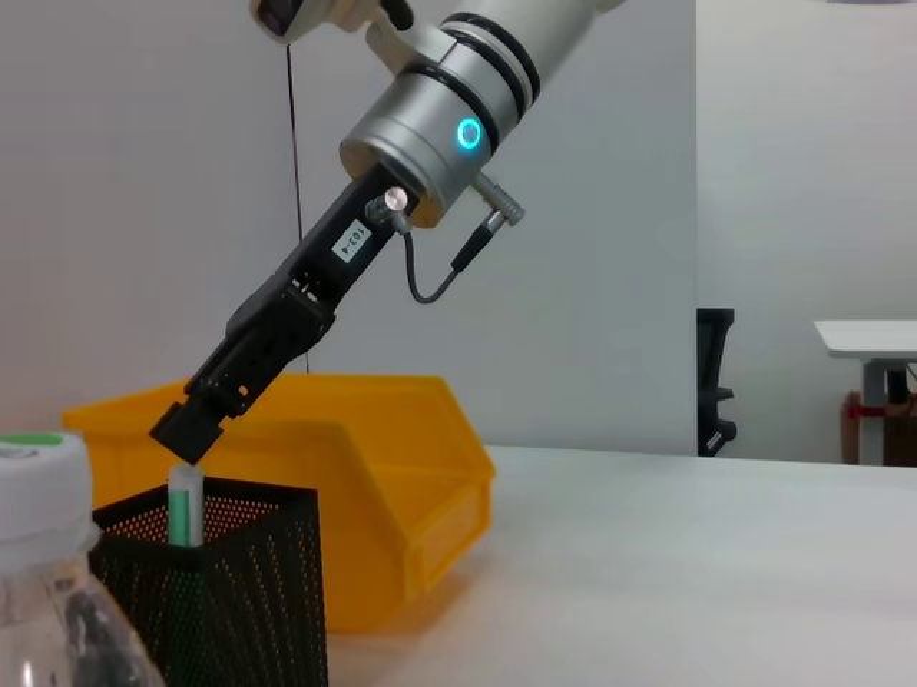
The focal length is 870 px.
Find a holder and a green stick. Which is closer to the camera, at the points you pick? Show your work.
Holder: pixel (217, 594), depth: about 31.1 cm
Green stick: pixel (181, 510), depth: about 35.9 cm
Comparison: 31.1 < 35.9
Answer: holder
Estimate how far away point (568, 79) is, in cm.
81.0
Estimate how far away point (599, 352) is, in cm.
84.3
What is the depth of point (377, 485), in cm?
43.9
